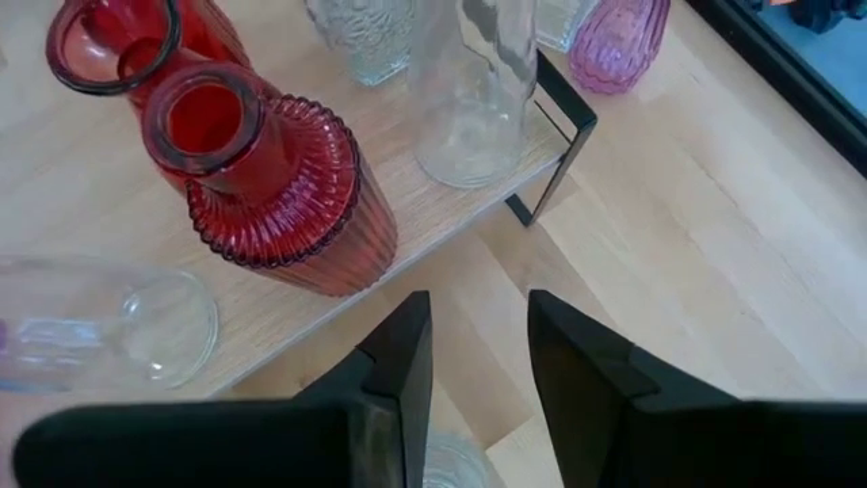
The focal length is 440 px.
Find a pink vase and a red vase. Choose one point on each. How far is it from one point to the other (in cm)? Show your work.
Pink vase: at (618, 38), depth ≈ 34.7 cm
Red vase: at (290, 212), depth ≈ 12.4 cm
Offset in the image plane ≈ 24.2 cm
Depth offset = 34.7 - 12.4 = 22.3 cm
Total distance = √(offset in the image plane² + depth offset²) = √(24.2² + 22.3²) = 32.9 cm
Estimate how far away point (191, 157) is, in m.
0.10
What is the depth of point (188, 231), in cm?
23.4
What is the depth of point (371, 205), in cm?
15.7
